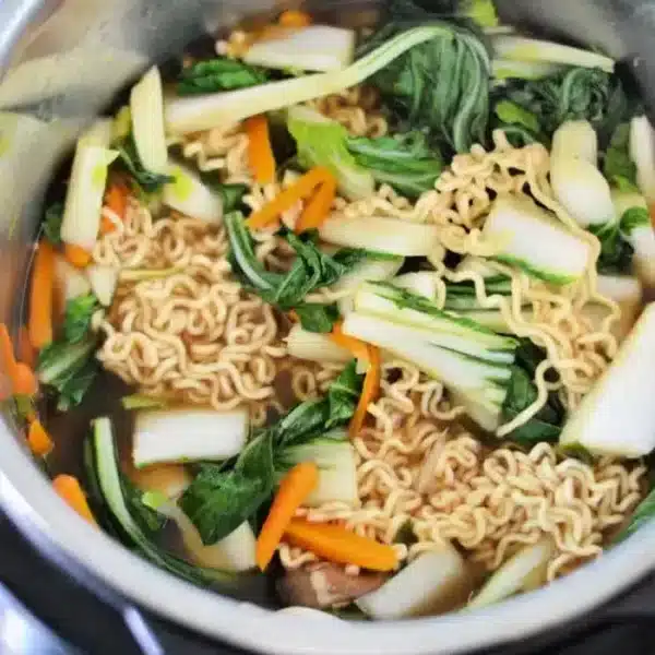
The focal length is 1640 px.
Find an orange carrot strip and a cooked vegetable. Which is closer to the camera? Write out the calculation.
Orange carrot strip: pixel (341, 545), depth ≈ 51.9 cm
Cooked vegetable: pixel (354, 75), depth ≈ 58.4 cm
Compare the depths: 51.9 < 58.4
Closer to the camera: orange carrot strip
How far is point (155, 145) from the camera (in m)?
0.572
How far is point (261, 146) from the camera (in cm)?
57.9
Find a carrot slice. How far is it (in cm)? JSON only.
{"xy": [285, 509], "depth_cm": 52.3}
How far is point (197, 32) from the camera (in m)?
0.600
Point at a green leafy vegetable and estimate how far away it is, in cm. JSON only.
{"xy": [264, 461], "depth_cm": 52.9}
